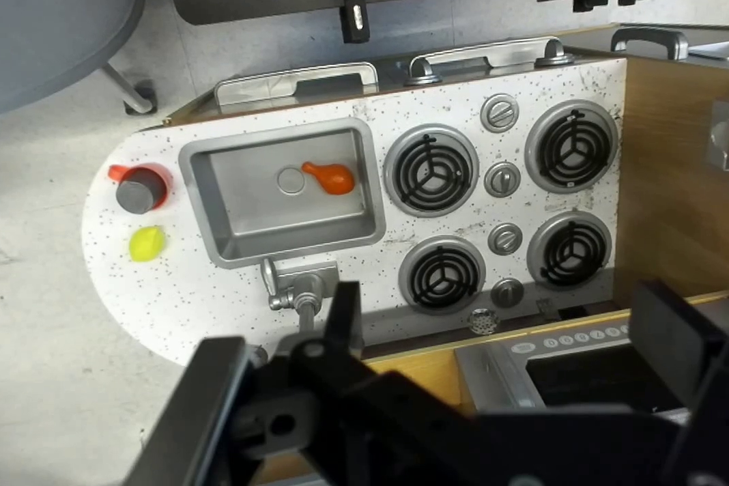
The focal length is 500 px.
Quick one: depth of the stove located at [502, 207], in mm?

Roughly 706 mm

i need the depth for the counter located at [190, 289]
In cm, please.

Roughly 73.5 cm

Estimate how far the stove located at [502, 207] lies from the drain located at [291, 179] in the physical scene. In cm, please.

Roughly 31.3 cm

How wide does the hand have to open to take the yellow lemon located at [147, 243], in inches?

Roughly 1.9 in

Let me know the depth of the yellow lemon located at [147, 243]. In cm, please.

Roughly 69.3 cm

